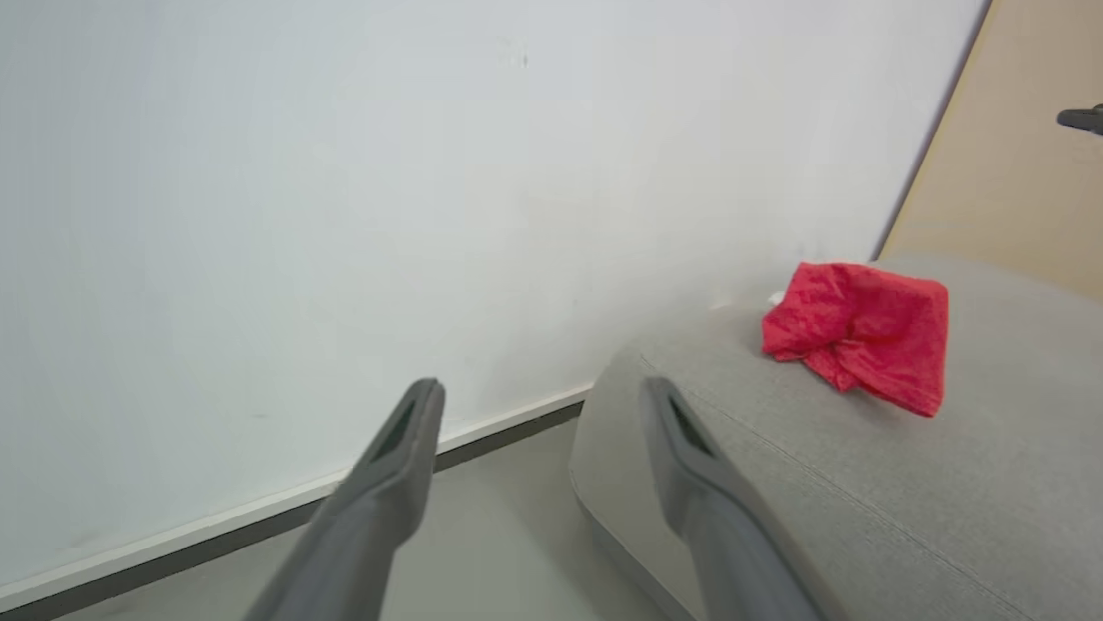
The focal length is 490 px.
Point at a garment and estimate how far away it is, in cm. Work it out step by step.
Pixel: (864, 333)
Edge pixels: (843, 391), (879, 270)
Size in pixels = sqrt((879 - 843)^2 + (391 - 270)^2) = 126 px
Physical size: about 11.9 cm
Distance from the camera = focal length * physical size / size in pixels = 490 * 11.9 / 126 = 46.3 cm
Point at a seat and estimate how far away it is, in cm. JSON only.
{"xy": [887, 533], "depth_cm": 37.9}
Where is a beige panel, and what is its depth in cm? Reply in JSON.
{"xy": [1038, 192], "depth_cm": 97.3}
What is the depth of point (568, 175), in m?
0.682
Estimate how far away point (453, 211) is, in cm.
60.2
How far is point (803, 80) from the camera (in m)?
0.878
